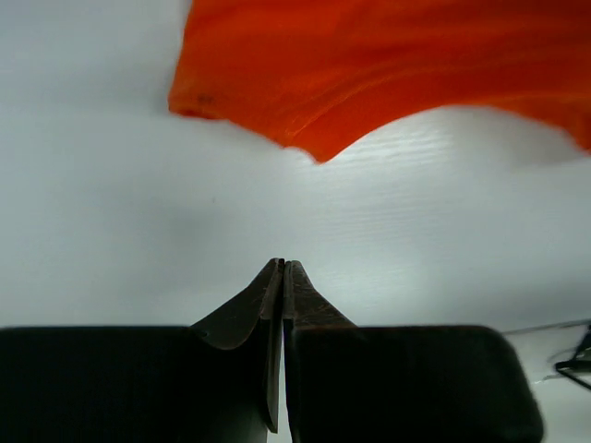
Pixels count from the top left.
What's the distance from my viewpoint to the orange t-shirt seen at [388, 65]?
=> 18.6 cm
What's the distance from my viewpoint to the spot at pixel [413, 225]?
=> 26.5 cm
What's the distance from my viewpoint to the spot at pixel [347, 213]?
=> 25.1 cm
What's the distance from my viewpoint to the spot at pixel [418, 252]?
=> 28.0 cm
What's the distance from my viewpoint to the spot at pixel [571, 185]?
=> 26.1 cm
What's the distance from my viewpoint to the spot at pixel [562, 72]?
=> 19.9 cm
